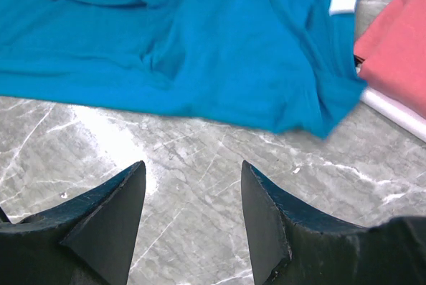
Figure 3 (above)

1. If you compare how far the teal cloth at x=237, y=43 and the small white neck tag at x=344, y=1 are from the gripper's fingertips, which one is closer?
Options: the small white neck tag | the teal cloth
the teal cloth
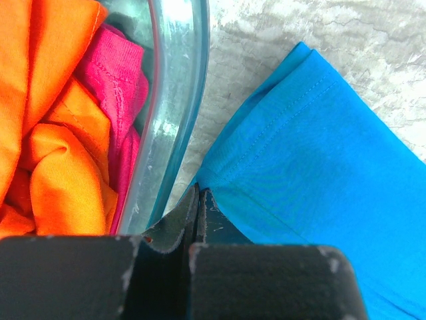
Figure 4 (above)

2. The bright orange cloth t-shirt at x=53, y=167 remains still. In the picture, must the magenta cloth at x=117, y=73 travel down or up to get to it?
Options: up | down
down
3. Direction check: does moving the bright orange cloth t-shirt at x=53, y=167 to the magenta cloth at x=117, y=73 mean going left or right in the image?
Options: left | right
right
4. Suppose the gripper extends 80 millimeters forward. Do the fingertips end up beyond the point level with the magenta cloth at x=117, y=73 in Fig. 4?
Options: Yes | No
Yes
